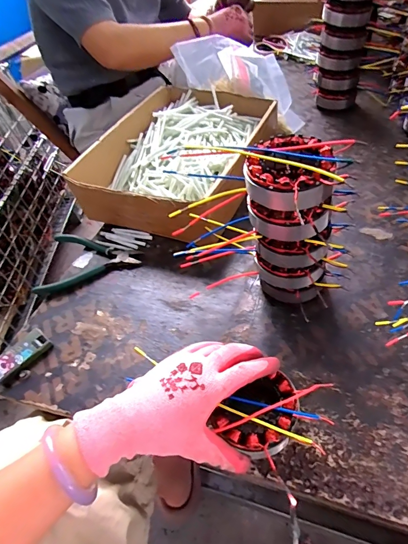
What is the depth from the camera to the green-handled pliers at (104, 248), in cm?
53.1
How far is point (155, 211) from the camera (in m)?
0.571
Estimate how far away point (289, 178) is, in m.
0.323
